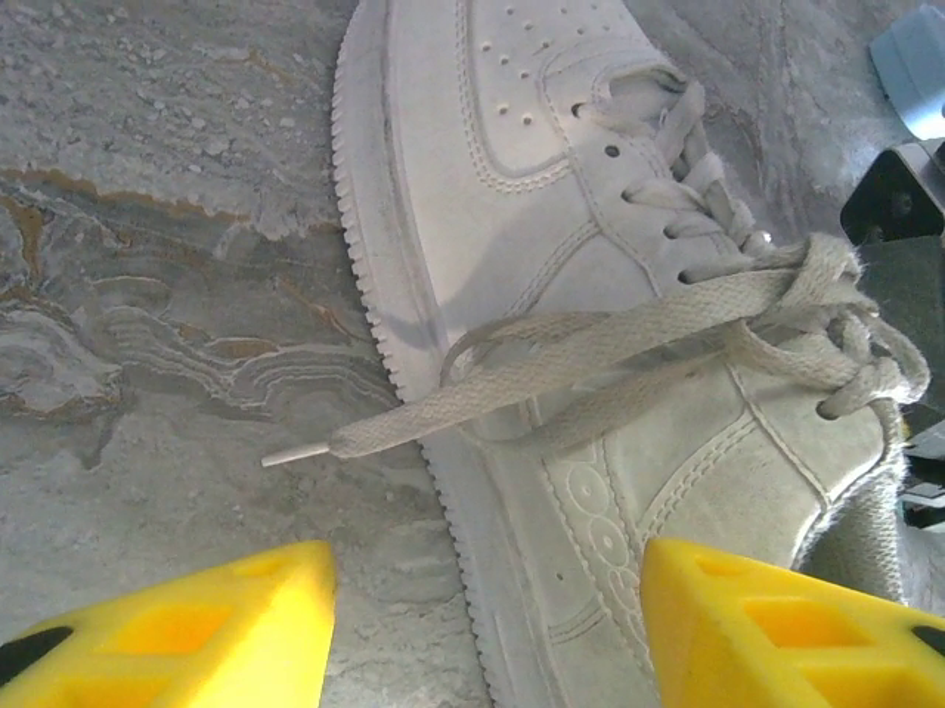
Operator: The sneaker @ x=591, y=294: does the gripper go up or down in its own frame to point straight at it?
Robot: Up.
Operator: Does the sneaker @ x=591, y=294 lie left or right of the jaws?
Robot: Right.
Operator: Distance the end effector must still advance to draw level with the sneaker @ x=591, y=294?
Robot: 61 millimetres.
